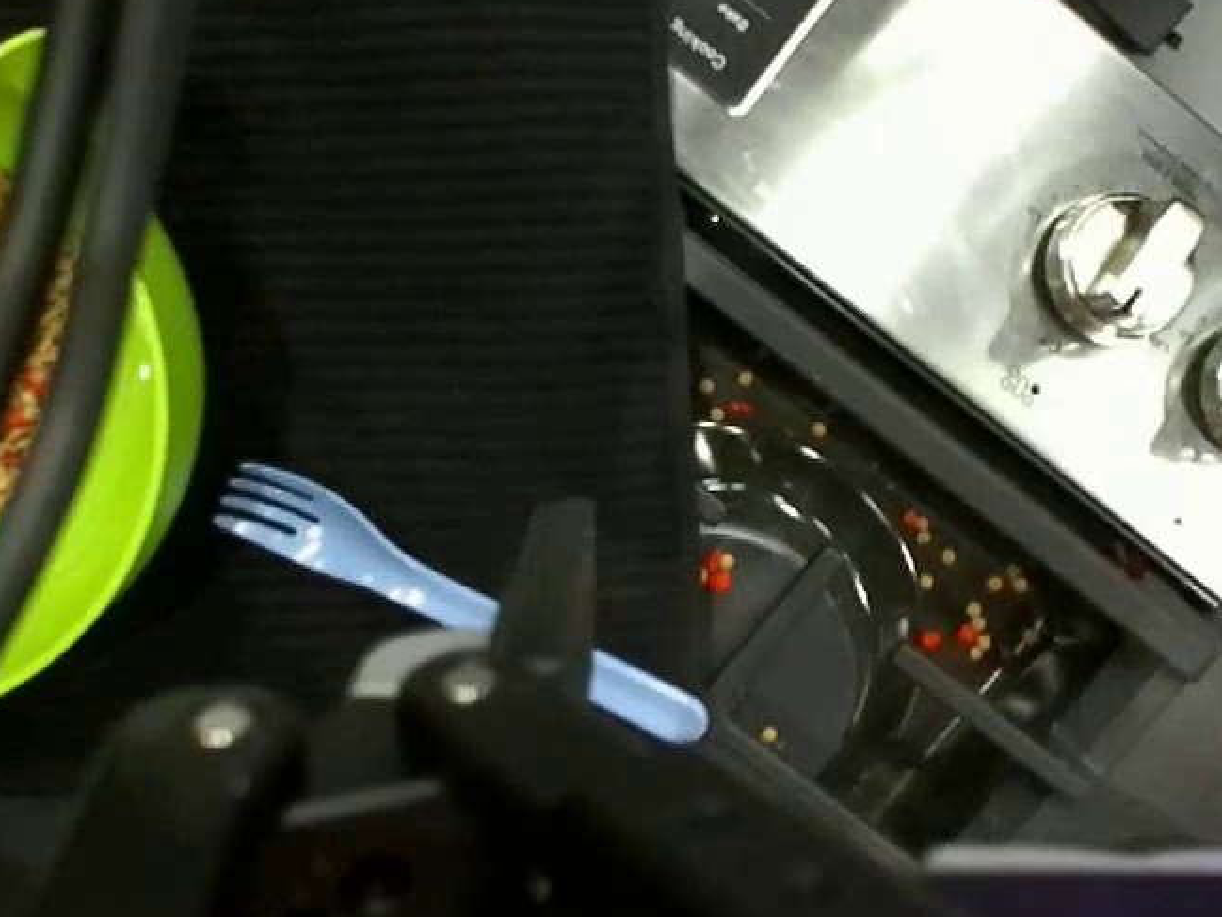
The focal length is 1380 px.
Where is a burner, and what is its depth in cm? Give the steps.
Location: (804, 558)
Opposite edges: (803, 446), (819, 769)
Apparent span = √((819 − 803)² + (769 − 446)²) = 323 px
Physical span ≈ 12.0 cm
Depth = focal length × physical span ÷ apparent span = 1380 × 12.0 ÷ 323 = 51.3 cm
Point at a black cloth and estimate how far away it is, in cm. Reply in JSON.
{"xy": [420, 187], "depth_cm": 42.8}
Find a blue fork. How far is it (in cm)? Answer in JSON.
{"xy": [277, 511], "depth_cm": 44.7}
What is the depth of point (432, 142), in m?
0.42
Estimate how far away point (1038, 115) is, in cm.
48.7
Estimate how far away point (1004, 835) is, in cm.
51.1
